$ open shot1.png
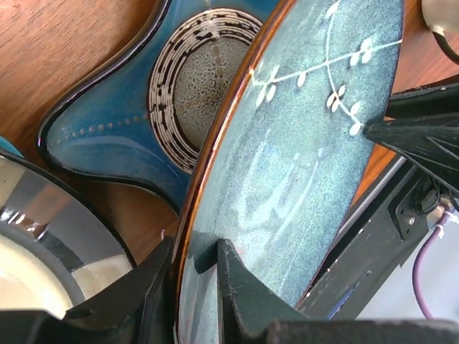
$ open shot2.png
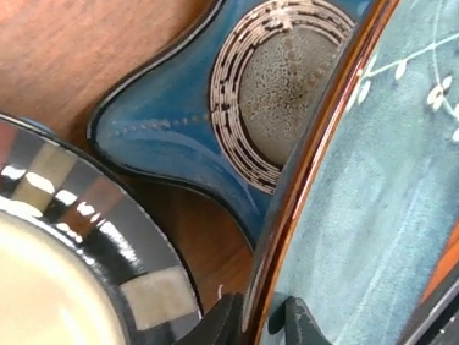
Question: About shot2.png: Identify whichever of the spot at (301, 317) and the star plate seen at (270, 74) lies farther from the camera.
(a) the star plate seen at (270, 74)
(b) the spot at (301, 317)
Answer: a

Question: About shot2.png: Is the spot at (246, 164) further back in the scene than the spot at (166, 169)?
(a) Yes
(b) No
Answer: a

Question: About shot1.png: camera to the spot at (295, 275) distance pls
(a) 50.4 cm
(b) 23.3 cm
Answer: b

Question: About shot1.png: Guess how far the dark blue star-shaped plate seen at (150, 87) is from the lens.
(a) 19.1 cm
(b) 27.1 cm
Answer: a

